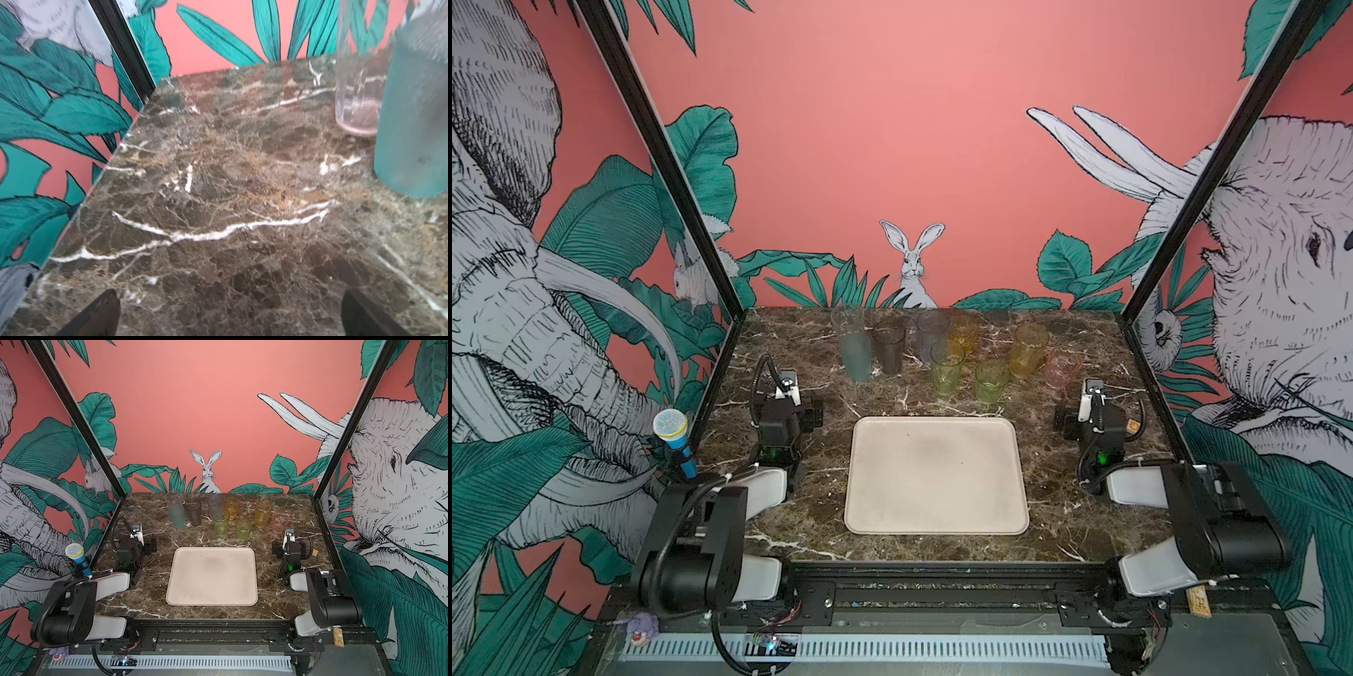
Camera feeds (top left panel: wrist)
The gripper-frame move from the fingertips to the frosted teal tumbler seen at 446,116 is 5 in right, 2 in up and 3 in forward.
